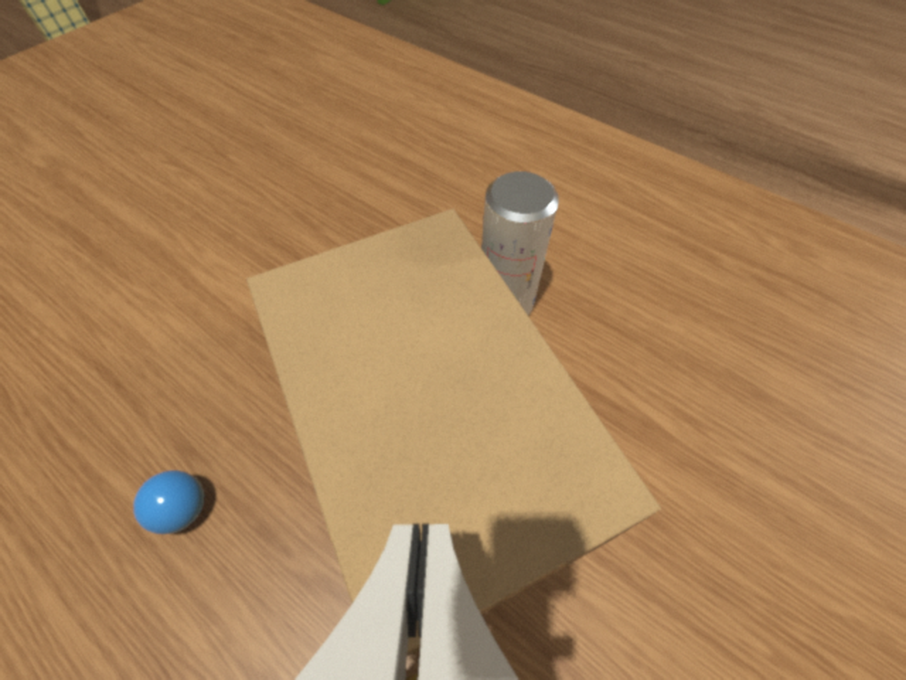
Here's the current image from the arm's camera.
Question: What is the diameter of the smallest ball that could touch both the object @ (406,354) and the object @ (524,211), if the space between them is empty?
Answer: 1 centimetre

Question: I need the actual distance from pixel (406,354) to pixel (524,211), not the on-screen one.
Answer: 13 centimetres

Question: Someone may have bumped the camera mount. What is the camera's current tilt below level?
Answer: 58°

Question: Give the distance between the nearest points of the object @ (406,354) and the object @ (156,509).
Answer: 8 centimetres

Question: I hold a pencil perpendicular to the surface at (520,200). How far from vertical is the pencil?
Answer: 0°

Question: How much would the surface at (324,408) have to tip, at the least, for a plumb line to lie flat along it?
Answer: 90°

